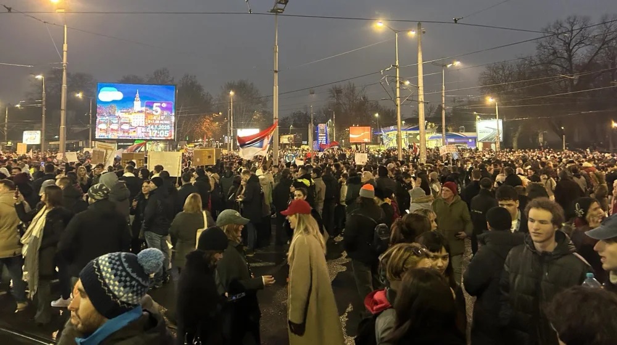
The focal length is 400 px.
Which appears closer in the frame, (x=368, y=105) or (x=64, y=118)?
(x=64, y=118)

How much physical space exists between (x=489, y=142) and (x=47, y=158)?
48.9 meters

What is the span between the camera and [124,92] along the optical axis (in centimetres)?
2583

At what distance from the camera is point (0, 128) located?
208 feet

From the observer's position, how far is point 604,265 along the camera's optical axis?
2.64m

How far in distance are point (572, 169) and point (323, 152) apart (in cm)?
2099

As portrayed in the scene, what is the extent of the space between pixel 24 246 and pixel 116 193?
1.55m

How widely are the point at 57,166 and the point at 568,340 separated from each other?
1848cm

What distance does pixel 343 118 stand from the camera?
7219cm

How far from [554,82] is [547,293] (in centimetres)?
5761

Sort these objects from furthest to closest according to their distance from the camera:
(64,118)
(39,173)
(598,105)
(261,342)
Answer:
(598,105)
(64,118)
(39,173)
(261,342)

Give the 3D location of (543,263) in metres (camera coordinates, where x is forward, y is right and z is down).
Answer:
(2.97, 1.75, 0.68)

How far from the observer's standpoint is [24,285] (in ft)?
20.1

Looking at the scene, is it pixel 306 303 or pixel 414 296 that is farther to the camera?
pixel 306 303

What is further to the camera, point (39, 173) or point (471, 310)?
point (39, 173)

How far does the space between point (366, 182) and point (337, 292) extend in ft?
8.61

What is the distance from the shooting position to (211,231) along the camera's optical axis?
142 inches

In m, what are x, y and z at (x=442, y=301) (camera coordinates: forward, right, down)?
(1.98, 0.66, 0.64)

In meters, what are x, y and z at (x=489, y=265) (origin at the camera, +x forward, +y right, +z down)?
(3.38, 1.53, 0.79)

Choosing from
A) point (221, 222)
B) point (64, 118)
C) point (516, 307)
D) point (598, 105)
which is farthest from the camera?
point (598, 105)

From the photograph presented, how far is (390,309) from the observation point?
2.44m

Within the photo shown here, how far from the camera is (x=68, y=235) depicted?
16.0 feet

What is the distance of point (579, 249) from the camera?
13.6 ft
